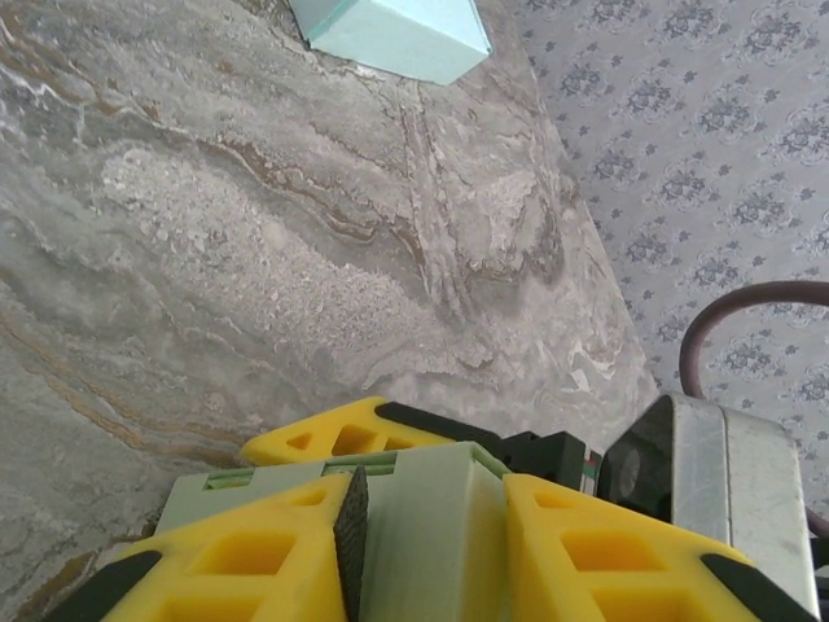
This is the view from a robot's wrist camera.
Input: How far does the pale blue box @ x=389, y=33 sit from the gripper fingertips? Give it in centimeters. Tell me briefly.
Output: The fingertips are 26.3 centimetres from the pale blue box.
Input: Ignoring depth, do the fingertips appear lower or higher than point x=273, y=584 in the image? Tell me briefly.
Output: In the image, the fingertips appear higher than point x=273, y=584.
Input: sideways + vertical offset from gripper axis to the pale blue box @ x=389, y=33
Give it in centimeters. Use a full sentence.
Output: It's 2.1 centimetres to the left and 9.0 centimetres up in the gripper's frame.
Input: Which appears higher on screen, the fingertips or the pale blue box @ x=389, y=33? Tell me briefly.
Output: In the shot, the pale blue box @ x=389, y=33 appears higher than the fingertips.
